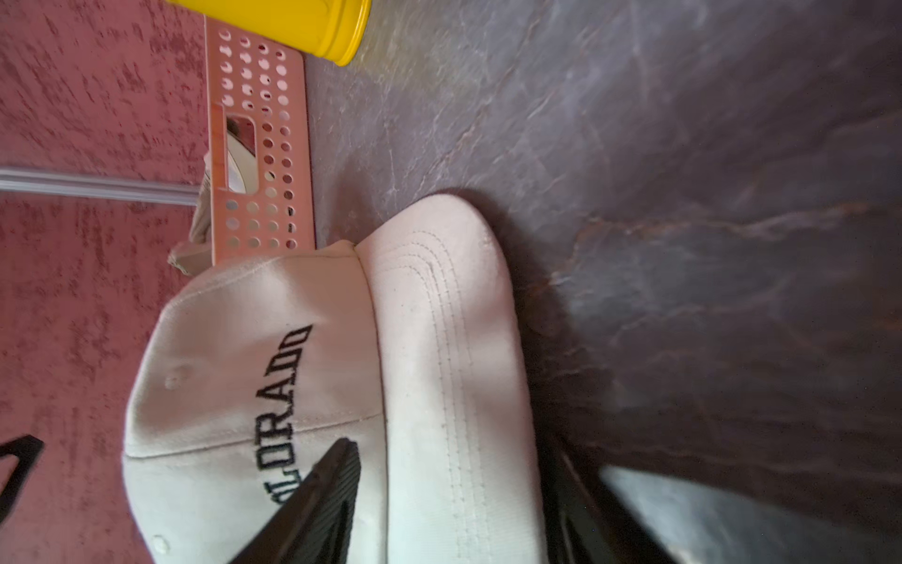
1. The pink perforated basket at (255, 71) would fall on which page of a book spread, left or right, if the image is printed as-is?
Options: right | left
left
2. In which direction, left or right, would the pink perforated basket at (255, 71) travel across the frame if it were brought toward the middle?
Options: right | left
right
